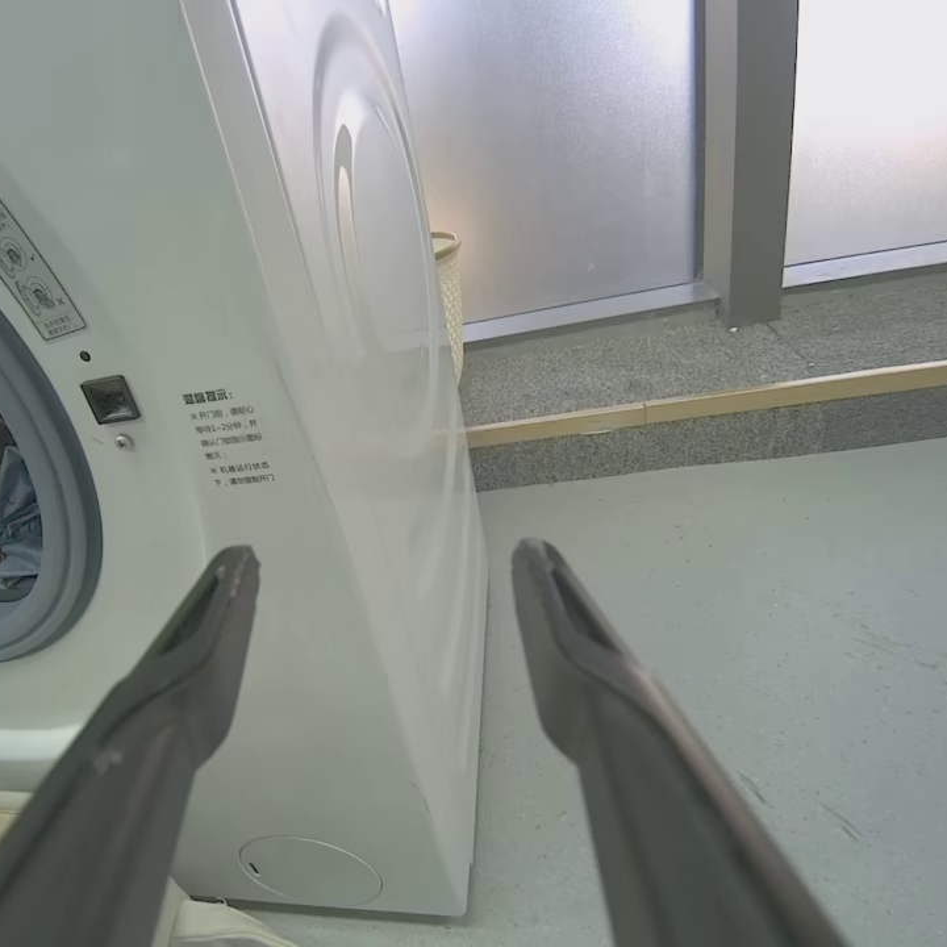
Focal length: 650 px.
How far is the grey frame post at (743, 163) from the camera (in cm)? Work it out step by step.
Real span ~ 12.1 cm
Endpoints: (704, 163), (789, 163)
Apparent span = 789 - 704 = 85 px
Distance = focal length * real span / apparent span = 650 * 12.1 / 85 = 92.5 cm
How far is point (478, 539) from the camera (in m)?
0.797
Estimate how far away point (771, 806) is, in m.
0.527
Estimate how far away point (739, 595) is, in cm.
73.6
